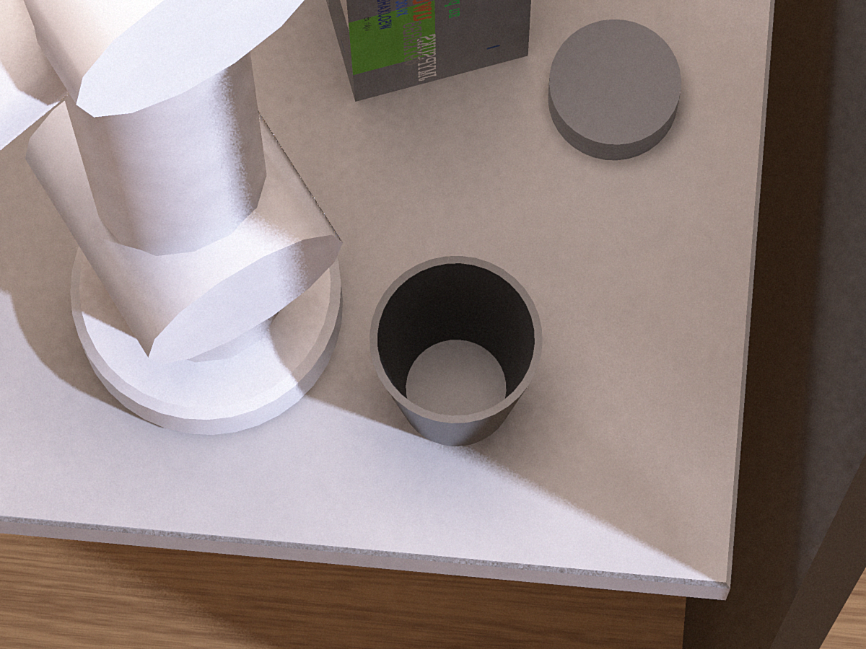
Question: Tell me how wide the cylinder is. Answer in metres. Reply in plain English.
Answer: Close to 0.05 m.

